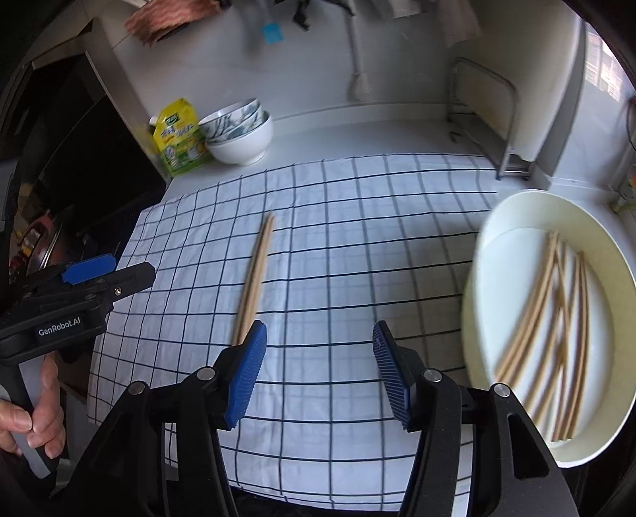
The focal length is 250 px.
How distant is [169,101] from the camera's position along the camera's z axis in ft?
1.20

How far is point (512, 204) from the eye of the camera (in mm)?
194

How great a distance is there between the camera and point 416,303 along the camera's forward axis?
0.787 feet

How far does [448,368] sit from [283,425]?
0.17m

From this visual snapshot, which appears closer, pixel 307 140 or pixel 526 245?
pixel 526 245

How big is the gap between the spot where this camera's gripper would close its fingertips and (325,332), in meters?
0.12

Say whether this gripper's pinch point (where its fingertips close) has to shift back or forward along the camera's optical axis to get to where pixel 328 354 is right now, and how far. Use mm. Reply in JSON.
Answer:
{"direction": "forward", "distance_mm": 102}

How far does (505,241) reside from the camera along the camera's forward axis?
22.3cm

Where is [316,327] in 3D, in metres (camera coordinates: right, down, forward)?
(-0.003, 0.058, 0.248)

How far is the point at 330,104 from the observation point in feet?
1.39

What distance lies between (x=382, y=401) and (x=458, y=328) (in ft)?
0.35

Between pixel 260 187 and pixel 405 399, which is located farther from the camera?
pixel 260 187

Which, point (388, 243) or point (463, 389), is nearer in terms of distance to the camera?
point (463, 389)

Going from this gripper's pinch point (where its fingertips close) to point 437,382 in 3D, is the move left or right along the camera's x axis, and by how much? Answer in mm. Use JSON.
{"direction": "right", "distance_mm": 39}

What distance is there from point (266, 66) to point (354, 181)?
0.30 m

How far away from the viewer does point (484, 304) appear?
0.647ft

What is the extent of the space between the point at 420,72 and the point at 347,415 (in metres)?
0.58

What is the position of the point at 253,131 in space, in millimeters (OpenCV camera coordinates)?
(-111, -237, 357)

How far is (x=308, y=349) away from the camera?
23.8 centimetres

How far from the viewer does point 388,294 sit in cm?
25.2

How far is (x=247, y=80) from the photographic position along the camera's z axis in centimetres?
36.2

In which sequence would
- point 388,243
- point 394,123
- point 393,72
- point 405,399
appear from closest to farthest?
point 405,399
point 388,243
point 393,72
point 394,123

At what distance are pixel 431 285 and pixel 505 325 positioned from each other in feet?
0.31

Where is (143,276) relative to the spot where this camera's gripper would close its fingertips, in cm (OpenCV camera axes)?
(-12.1, -3.3, 0.7)

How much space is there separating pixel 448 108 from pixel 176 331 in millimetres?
649

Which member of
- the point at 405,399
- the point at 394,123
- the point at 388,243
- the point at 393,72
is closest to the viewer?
the point at 405,399

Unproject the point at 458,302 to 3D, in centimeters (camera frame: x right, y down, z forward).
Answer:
(14.8, 3.3, 22.9)
